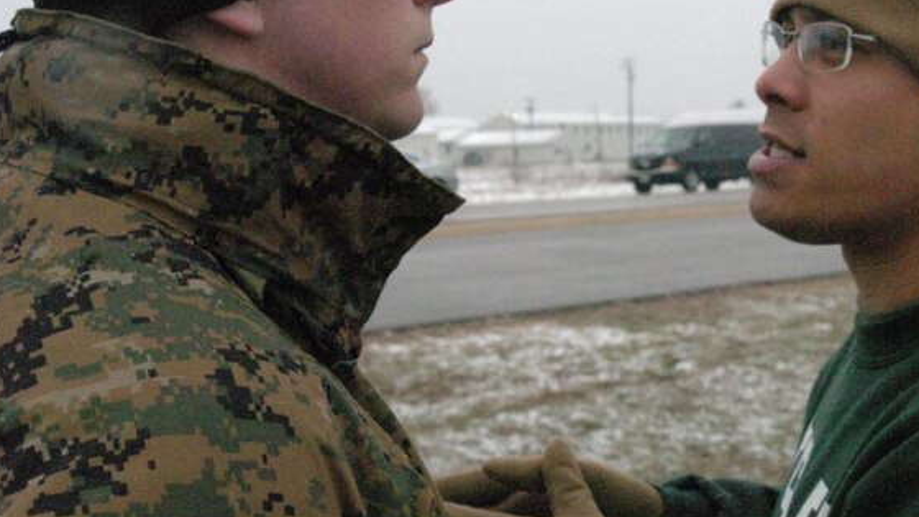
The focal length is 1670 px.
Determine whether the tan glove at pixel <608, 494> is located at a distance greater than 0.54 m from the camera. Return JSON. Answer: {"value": true}
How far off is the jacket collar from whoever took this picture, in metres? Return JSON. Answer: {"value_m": 1.046}
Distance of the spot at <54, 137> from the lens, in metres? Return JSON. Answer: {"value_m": 1.047}
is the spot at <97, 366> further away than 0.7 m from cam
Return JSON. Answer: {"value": true}
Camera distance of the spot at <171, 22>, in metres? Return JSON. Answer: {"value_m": 1.061}
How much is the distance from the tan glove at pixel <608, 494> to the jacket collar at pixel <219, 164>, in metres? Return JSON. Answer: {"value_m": 0.406}
